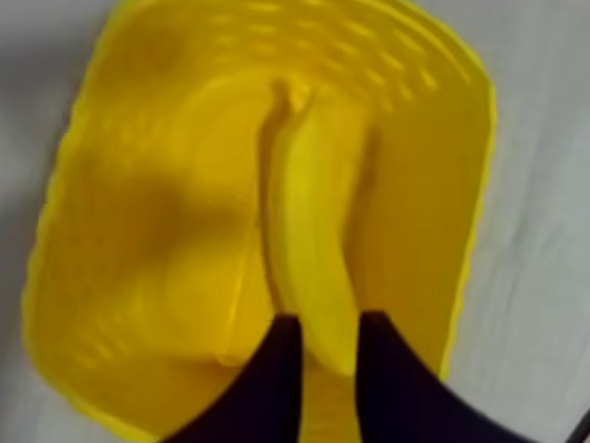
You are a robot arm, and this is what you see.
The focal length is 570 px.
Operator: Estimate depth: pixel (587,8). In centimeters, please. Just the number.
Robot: 38.4
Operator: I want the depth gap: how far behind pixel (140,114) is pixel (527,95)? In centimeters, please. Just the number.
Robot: 6.2
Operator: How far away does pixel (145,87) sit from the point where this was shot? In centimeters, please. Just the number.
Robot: 30.2
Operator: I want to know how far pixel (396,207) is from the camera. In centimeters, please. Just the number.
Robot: 32.1
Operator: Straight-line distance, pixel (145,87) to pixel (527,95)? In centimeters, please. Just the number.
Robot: 25.9
